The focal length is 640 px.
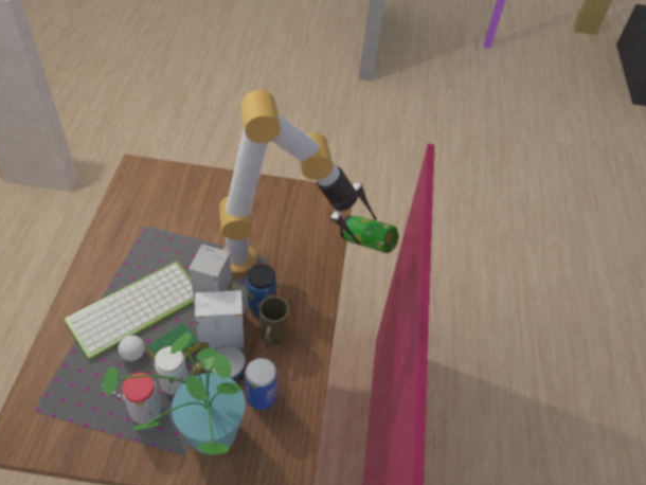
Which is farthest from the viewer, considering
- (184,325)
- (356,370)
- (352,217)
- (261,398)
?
(356,370)

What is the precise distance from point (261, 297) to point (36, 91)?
152.9 cm

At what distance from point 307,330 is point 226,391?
36.0cm

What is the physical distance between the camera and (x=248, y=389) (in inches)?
53.88

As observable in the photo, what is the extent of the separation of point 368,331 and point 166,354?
1.296 metres

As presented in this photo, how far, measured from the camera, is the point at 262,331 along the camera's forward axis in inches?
59.19

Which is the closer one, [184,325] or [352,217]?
[184,325]

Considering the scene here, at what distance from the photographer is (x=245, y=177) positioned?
138.8cm

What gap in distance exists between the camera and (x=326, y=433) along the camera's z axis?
7.460 ft

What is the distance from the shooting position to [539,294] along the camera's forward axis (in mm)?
2724

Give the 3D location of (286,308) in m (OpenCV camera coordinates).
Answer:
(-0.085, 0.154, 1.491)

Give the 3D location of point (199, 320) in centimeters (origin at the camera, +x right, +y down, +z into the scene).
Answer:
(-26.8, 16.9, 139.4)

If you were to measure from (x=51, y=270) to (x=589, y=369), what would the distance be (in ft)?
7.192

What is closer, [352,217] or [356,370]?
[352,217]

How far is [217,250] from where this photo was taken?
56.44 inches

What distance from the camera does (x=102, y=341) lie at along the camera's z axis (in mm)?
1481

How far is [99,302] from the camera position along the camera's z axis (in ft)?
5.085

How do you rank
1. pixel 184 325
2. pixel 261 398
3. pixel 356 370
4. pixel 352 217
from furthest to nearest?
pixel 356 370 → pixel 352 217 → pixel 184 325 → pixel 261 398

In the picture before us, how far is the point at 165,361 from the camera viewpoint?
4.441 ft

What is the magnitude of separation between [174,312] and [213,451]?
0.582 meters

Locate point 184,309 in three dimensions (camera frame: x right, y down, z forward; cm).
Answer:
(-33.8, 16.4, 157.0)

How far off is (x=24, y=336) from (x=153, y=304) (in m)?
1.152

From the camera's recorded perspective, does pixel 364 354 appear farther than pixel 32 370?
Yes
